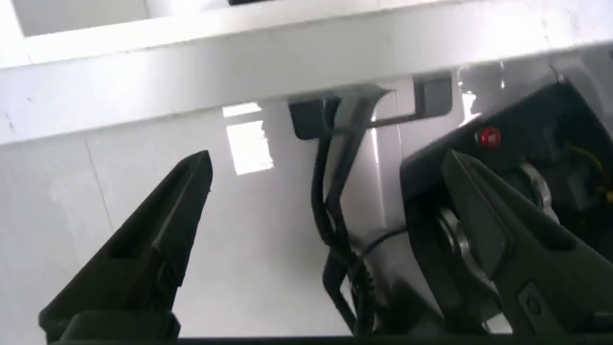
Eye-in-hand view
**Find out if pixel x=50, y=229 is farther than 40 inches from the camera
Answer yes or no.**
no

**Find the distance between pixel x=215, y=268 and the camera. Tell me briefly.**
I'd say 23.7 inches.

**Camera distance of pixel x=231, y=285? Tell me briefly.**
I'd say 24.2 inches.

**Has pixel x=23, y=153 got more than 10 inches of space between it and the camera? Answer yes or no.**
yes

